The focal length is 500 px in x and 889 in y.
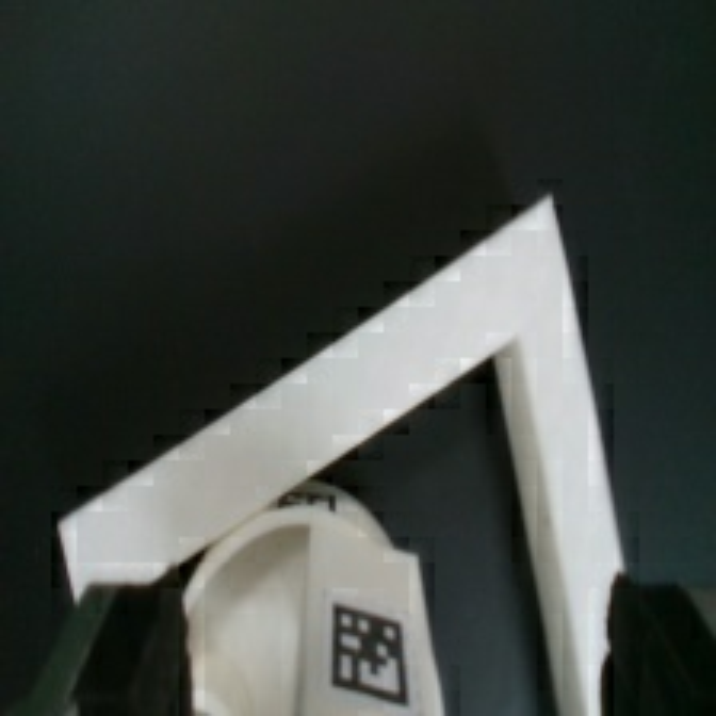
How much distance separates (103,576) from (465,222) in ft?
0.475

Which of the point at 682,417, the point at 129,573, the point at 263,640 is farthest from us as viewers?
the point at 682,417

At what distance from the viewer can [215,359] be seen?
0.191m

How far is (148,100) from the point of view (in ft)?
0.618

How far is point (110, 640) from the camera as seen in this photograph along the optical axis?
7.1 centimetres

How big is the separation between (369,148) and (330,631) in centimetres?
10.6

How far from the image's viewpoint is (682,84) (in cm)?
20.5

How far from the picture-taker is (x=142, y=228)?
0.189m

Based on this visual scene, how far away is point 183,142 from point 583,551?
0.543 feet

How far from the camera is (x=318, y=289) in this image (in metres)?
0.194

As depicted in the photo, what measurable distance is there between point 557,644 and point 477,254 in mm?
90

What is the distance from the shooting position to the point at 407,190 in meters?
0.196

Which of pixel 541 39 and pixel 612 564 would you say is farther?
pixel 541 39

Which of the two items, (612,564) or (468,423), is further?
(468,423)

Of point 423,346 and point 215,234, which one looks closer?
point 423,346

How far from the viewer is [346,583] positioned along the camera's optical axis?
0.148 metres

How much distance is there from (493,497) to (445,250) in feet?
0.191

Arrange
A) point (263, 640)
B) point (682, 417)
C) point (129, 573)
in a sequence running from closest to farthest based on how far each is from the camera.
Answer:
point (129, 573) → point (263, 640) → point (682, 417)

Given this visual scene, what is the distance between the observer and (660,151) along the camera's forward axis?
0.204m

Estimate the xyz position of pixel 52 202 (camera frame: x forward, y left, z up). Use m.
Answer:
(0.186, 0.114, 0.031)

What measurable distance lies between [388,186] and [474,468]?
0.233 feet

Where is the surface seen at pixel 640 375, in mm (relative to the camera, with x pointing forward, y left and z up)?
(205, -112, -5)

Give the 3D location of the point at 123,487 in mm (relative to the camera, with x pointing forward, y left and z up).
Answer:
(158, 75, -24)
